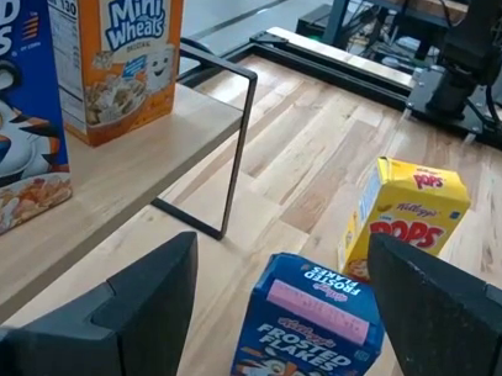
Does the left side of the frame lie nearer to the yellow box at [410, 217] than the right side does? no
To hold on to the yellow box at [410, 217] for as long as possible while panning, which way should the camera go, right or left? right
